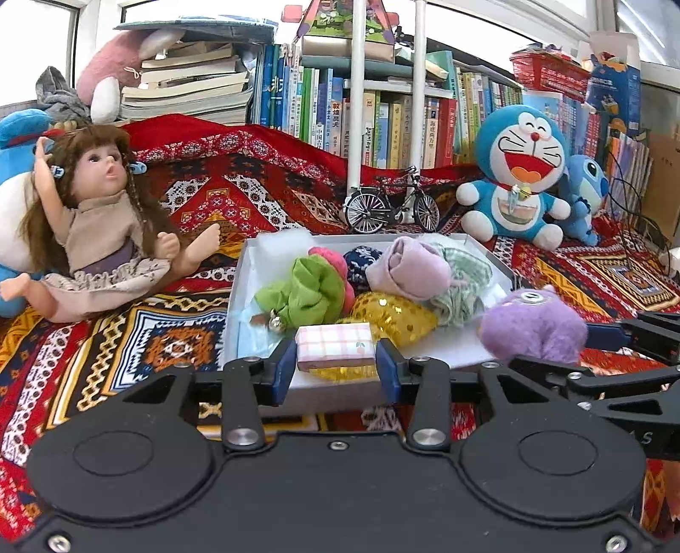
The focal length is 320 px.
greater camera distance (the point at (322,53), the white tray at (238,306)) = The point at (322,53).
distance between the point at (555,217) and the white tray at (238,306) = 0.538 m.
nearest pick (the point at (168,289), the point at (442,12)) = The point at (168,289).
